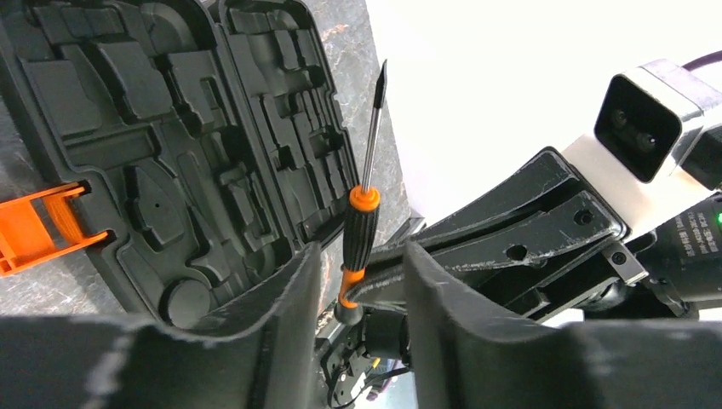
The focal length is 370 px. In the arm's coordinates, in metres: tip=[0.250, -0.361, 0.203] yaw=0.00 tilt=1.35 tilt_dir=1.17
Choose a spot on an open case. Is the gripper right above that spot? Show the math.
Open case: at (170, 145)
Going straight down, the gripper lands at: (137, 267)
Offset right in the image ≈ 0.021 m
Offset up in the image ≈ 0.093 m
Image right, in the arm's axes = (cos(yaw), sin(yaw)) = (cos(0.00), sin(0.00)) = (1.000, 0.000)
Image up, in the arm's axes = (-sin(yaw), cos(yaw)) = (0.000, 1.000)
Move = offset right × image right + offset up × image up = 0.021 × (1.000, 0.000) + 0.093 × (0.000, 1.000) = (0.021, 0.093) m
New position = tip + move = (0.250, -0.361) + (0.021, 0.093) = (0.271, -0.268) m
Distance to move = √(0.021² + 0.093²) = 0.095 m
Lined up (within 0.02 m)? 0.095 ≥ 0.02, so no
